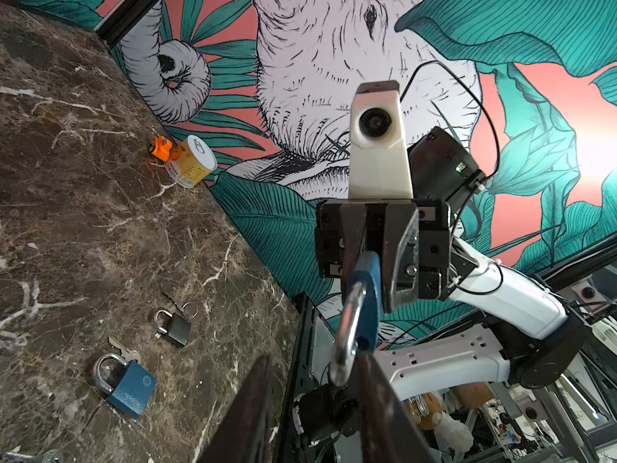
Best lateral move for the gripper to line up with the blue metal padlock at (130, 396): left.
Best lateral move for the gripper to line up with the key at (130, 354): left.
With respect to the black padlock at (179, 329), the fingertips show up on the right side of the frame.
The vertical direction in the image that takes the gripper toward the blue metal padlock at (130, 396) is down.
